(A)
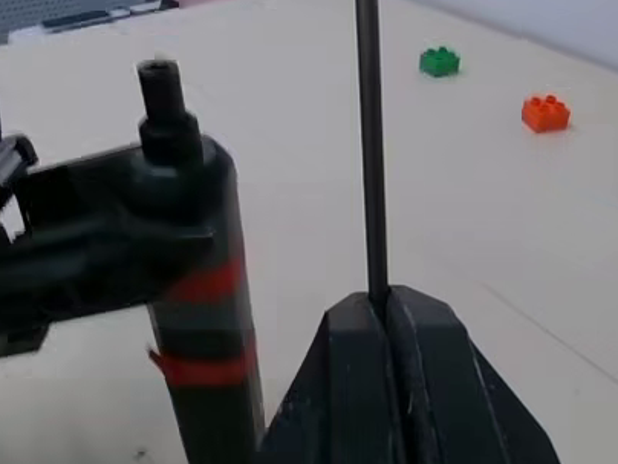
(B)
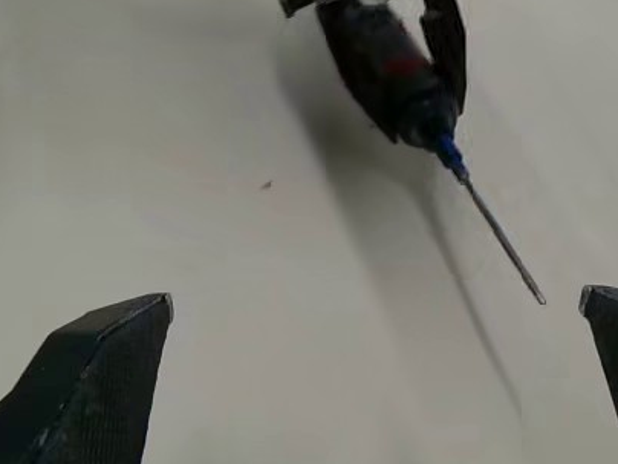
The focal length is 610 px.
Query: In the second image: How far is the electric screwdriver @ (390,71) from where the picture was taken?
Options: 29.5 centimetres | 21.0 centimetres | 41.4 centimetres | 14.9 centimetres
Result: 29.5 centimetres
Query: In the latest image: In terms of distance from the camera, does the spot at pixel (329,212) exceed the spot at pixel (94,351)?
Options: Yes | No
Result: Yes
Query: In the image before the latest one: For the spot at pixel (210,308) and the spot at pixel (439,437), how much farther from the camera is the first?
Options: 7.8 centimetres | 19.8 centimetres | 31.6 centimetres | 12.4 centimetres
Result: 12.4 centimetres
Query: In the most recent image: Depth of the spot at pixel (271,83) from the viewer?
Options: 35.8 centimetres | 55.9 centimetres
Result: 35.8 centimetres
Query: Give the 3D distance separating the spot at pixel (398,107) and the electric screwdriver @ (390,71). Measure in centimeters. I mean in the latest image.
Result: 1.8 centimetres
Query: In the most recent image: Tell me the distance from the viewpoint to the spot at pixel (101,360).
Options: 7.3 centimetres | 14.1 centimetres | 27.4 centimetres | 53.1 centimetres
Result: 7.3 centimetres
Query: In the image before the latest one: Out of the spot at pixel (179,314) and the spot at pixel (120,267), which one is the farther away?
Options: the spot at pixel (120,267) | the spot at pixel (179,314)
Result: the spot at pixel (179,314)
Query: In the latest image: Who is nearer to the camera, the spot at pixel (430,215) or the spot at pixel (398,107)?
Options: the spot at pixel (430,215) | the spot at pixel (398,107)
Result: the spot at pixel (398,107)
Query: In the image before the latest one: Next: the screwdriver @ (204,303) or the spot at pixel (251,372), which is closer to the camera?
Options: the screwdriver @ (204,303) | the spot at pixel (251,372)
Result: the screwdriver @ (204,303)
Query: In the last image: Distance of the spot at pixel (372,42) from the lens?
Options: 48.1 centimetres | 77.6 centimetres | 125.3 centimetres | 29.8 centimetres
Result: 29.8 centimetres
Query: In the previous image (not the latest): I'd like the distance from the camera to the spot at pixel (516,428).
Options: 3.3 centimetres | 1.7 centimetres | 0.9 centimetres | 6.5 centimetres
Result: 6.5 centimetres
